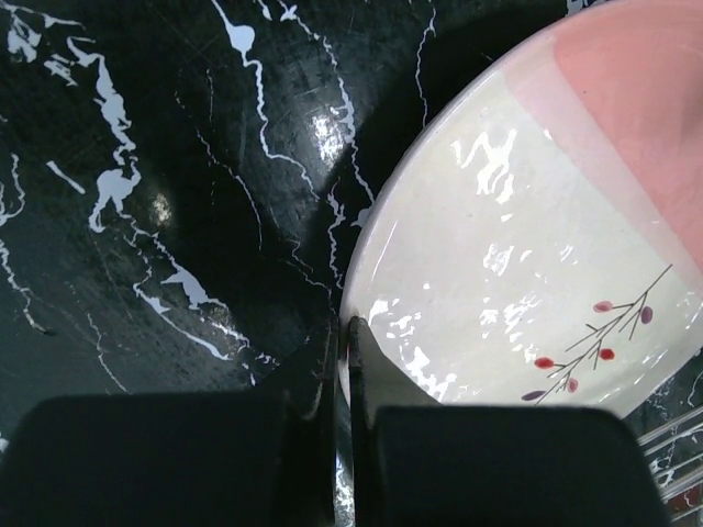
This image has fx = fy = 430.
camera-to-point 65,103 distance: 11.3cm.
point 387,141 to point 365,35 straight line: 3.2cm.
point 488,249 vs point 137,124 closest: Point 137,124.
closest to lens, point 546,335 or point 387,141: Point 387,141.
distance camera to point 365,35: 12.8cm.
point 89,301 depth: 13.7cm.
spatial distance point 65,103 to point 89,301: 6.0cm.
